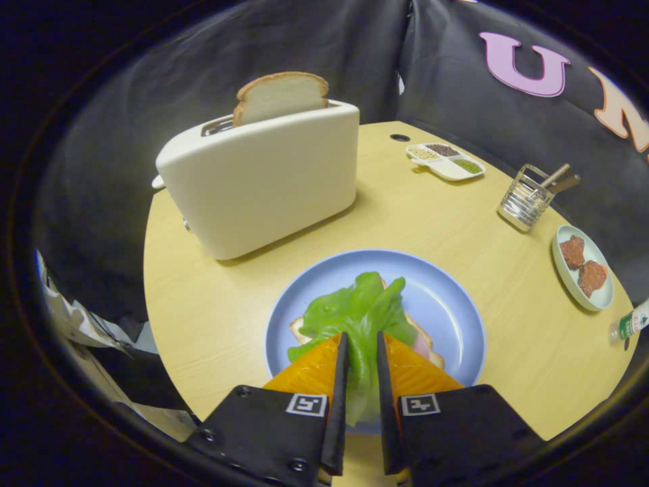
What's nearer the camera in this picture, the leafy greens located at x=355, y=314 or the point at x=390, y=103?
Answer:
The leafy greens located at x=355, y=314
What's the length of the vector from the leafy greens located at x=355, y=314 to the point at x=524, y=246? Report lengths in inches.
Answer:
Roughly 12.6 in
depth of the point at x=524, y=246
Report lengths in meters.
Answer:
Roughly 0.251 m
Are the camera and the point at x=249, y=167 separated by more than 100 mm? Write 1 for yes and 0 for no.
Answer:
1
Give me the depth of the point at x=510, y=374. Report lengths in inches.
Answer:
Roughly 5.4 in
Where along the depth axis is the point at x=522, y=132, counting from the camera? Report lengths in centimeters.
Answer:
Roughly 35.6 cm
